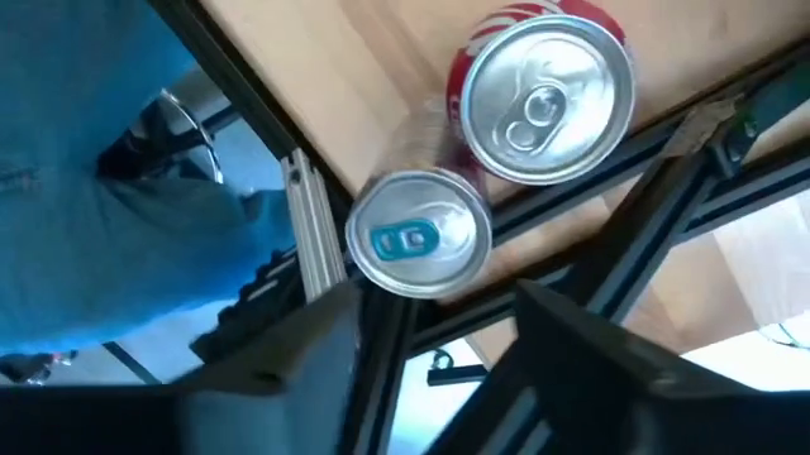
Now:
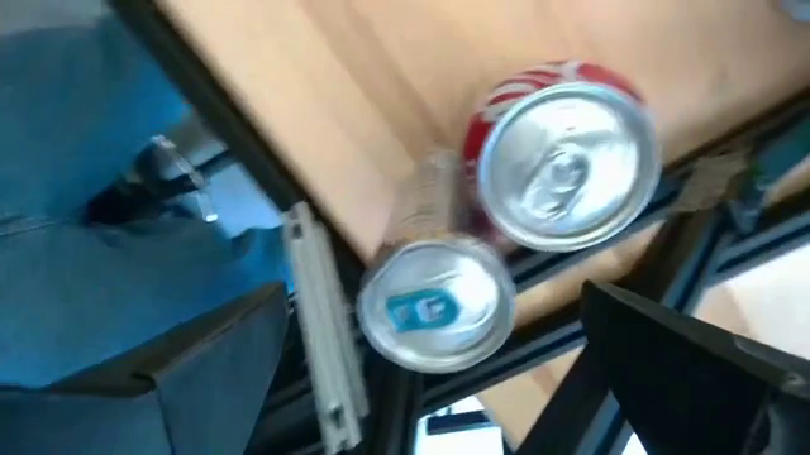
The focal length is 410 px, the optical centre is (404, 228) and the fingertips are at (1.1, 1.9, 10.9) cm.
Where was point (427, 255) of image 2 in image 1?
[409, 186]
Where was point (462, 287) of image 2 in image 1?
[442, 218]
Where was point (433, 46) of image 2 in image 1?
out of view
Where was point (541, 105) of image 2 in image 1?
[521, 38]
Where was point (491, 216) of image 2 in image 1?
[473, 149]
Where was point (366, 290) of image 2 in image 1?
[352, 219]
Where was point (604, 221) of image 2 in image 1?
[581, 156]
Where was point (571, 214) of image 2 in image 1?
[550, 148]
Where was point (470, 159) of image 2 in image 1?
[453, 94]
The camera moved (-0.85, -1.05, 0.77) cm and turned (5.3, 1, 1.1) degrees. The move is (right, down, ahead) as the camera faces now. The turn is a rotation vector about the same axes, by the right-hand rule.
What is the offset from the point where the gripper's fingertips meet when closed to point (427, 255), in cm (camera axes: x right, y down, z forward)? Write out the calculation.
In image 1: (409, 186)
Lens distortion: small
With the camera's turn undone = (409, 186) rotated by (-5.3, -1, -1.1) degrees = (401, 224)
Disparity in y = 224 - 255 = -31 px
Pixels from centre = 224 - 228 = -4 px
Depth = (focal length · move down - pixels from centre · move ahead) / disparity = (410 · (-1.05) - (-4) · 0.77) / (-31) = (-430.5 - (-3.08)) / (-31) = -427.42 / (-31) = 13.8 cm
Right of the camera = (x - centre x) · depth / focal length = (427 - 404) · 13.8 / 410 = 0.8 cm
Down from the camera = (y - centre y) · depth / focal length = (255 - 228) · 13.8 / 410 = 0.9 cm
From the fingertips = (right, down, depth) - fingertips = (0.8, 0.9, 13.8) - (1.1, 1.9, 10.9) = (-0.3, -1.0, 2.9) cm
Between the fingers? no
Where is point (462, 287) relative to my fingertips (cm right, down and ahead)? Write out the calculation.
In image 1: (442, 218)
Lens distortion: small
With the camera's turn undone = (442, 218) rotated by (-5.3, -1, -1.1) degrees = (435, 255)
Disparity in y = 255 - 287 = -32 px
Pixels from centre = 255 - 228 = 27 px
Depth = (focal length · move down - pixels from centre · move ahead) / disparity = (410 · (-1.05) - 27 · 0.77) / (-32) = (-430.5 - 20.79) / (-32) = -451.29 / (-32) = 14.1 cm
Right of the camera = (x - centre x) · depth / focal length = (462 - 404) · 14.1 / 410 = 2.0 cm
Down from the camera = (y - centre y) · depth / focal length = (287 - 228) · 14.1 / 410 = 2.0 cm
From the fingertips = (right, down, depth) - fingertips = (2.0, 2.0, 14.1) - (1.1, 1.9, 10.9) = (0.9, 0.1, 3.2) cm
Between the fingers? no
